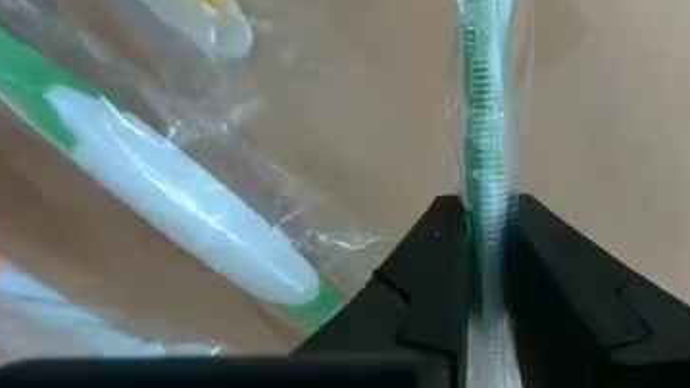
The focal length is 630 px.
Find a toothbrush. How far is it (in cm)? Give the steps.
Position in the image: (102, 137)
Opposite edges: (57, 149), (100, 94)
Size in the image = sqrt((100 - 57)**2 + (149 - 94)**2) = 70 px
Real size ~ 1.4 cm
Depth = focal length * real size / size in the image = 630 * 1.4 / 70 = 12.6 cm
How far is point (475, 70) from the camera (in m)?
0.103
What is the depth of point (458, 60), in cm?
13.4
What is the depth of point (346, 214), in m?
0.134
